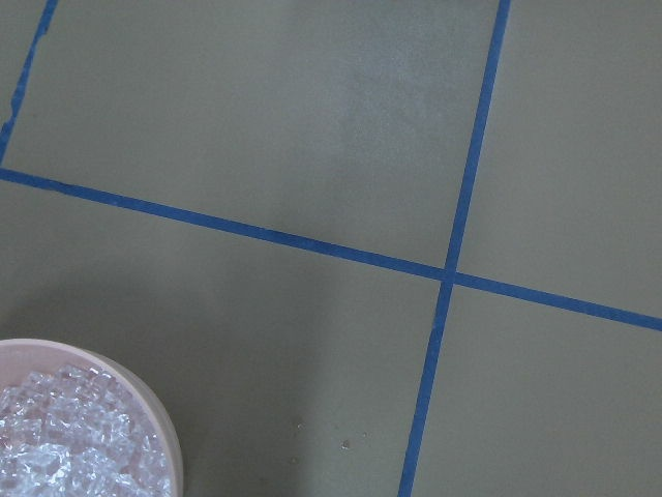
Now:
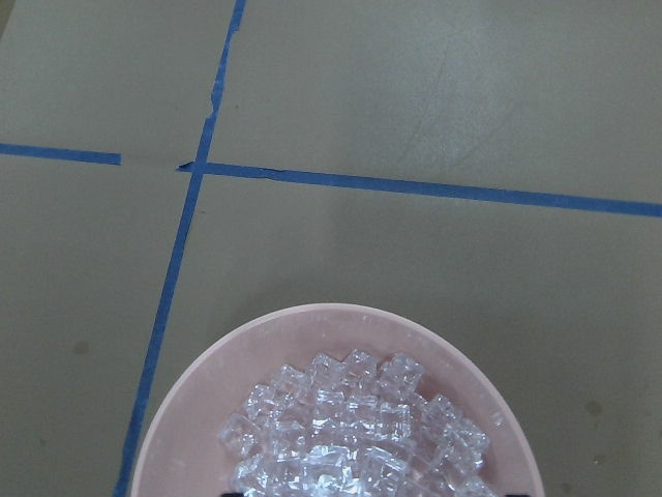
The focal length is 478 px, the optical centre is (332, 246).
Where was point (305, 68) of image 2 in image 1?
[105, 85]
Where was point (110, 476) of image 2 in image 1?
out of view
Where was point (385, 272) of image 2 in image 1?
[148, 291]
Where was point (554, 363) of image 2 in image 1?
[274, 382]
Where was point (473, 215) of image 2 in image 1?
[232, 248]
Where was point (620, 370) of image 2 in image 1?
[324, 391]
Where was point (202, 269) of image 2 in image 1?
out of view
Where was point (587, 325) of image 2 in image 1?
[306, 353]
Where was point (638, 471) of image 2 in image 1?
[321, 472]
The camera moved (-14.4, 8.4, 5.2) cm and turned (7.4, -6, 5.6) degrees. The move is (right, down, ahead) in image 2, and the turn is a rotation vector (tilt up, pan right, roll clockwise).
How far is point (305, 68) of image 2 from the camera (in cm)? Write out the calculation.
Same point in image 1: (105, 85)
Lens distortion: small
Corrected for the turn = (105, 85) rotated by (-7.4, 6, -5.6) degrees = (159, 175)
Parallax in x = 159 - 305 = -146 px
Pixels from centre = 159 - 332 = -173 px
Depth = (focal length * move right - pixels from centre * move ahead) / parallax = (478 * (-14.4) - (-173) * 5.2) / (-146) = (-6883.2 - (-899.6)) / (-146) = -5983.6 / (-146) = 41.0 cm
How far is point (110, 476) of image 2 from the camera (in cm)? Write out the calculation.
Same point in image 1: out of view, so can't triangulate
Depth by eye: about 34.3 cm
